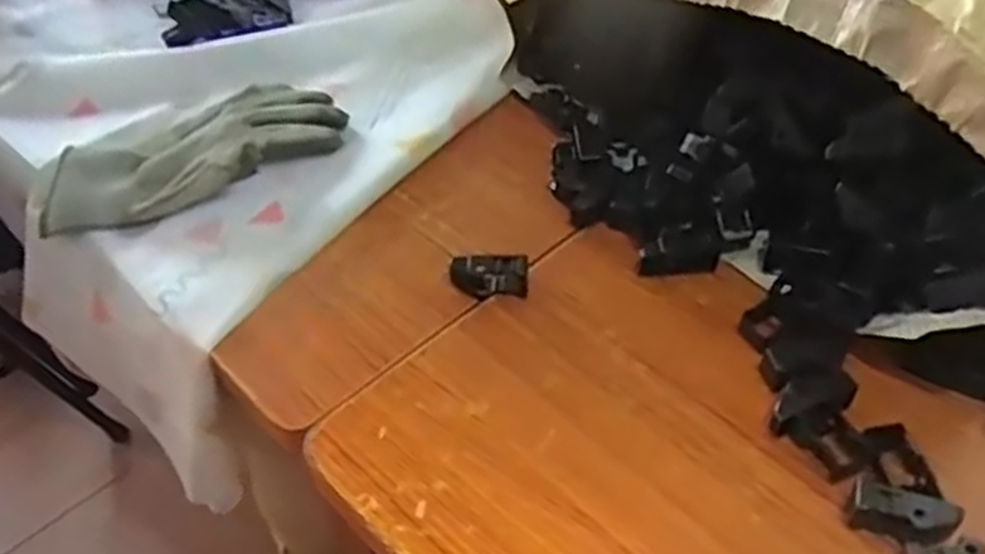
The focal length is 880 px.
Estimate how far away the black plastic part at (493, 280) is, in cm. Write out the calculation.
Opposite edges: (449, 276), (528, 276)
True size ≈ 5.0 cm
Apparent size = 528 - 449 = 79 px
Depth = focal length * true size / apparent size = 880 * 5.0 / 79 = 55.7 cm
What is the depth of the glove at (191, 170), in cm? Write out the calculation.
Opposite edges: (39, 229), (348, 114)
True size ≈ 24.1 cm
Apparent size = sqrt((348 - 39)^2 + (229 - 114)^2) = 330 px
Depth = focal length * true size / apparent size = 880 * 24.1 / 330 = 64.3 cm
